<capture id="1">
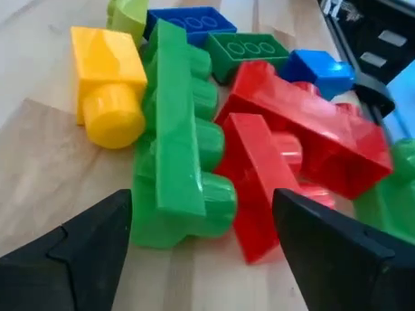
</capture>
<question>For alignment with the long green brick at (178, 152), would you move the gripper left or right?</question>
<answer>left</answer>
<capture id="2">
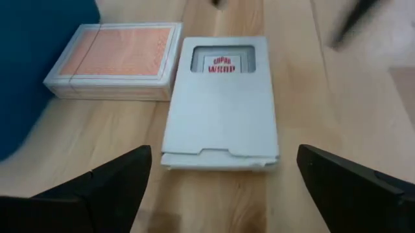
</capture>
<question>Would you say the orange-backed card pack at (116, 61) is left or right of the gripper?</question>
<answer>left</answer>
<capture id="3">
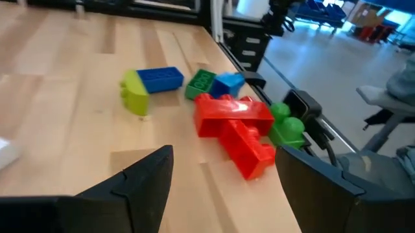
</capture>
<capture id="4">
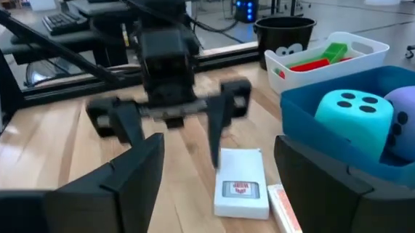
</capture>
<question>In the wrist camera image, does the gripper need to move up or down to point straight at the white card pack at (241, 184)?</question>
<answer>down</answer>
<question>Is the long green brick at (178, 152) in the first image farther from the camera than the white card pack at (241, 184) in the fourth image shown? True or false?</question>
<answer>False.</answer>
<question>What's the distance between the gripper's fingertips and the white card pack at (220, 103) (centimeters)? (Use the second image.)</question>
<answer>3.1</answer>
